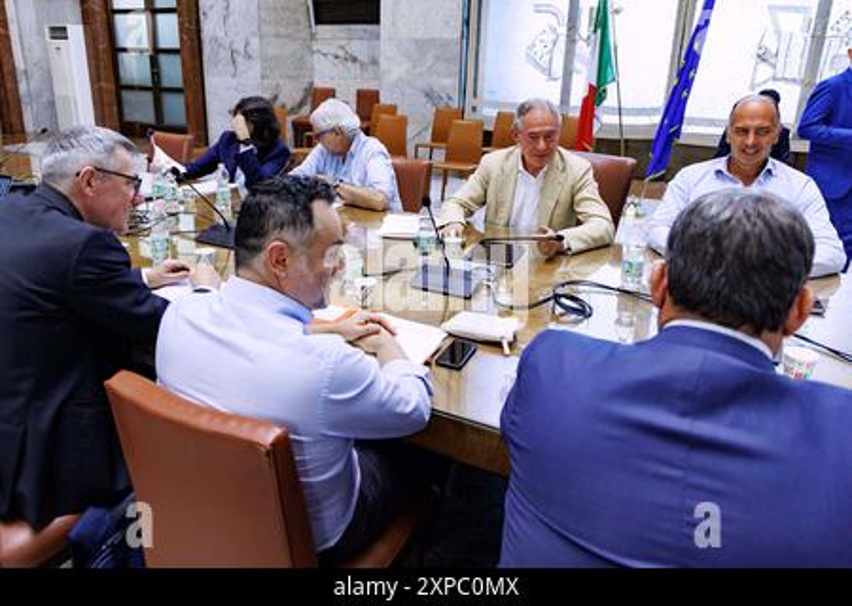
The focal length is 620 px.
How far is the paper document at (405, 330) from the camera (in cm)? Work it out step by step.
Edges: (316, 310), (430, 360)
True size parallel to the image plane ≈ 31.1 cm
Apparent size = √((430 - 316)² + (360 - 310)²) = 124 px
Distance = focal length · true size / apparent size = 620 · 31.1 / 124 = 155.5 cm
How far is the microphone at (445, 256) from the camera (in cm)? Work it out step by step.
Edges: (430, 208), (414, 287)
True size parallel to the image plane ≈ 25.0 cm
Apparent size = √((430 - 414)² + (287 - 208)²) = 81 px
Distance = focal length · true size / apparent size = 620 · 25.0 / 81 = 191.4 cm
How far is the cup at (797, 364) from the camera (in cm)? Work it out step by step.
Edges: (781, 362), (816, 362)
True size parallel to the image plane ≈ 7.8 cm
Apparent size = 816 - 781 = 35 px
Distance = focal length · true size / apparent size = 620 · 7.8 / 35 = 138.2 cm
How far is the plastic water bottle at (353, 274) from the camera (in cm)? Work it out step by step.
Edges: (353, 245), (354, 298)
True size parallel to the image plane ≈ 16.6 cm
Apparent size = √((354 - 353)² + (298 - 245)²) = 53 px
Distance = focal length · true size / apparent size = 620 · 16.6 / 53 = 194.2 cm
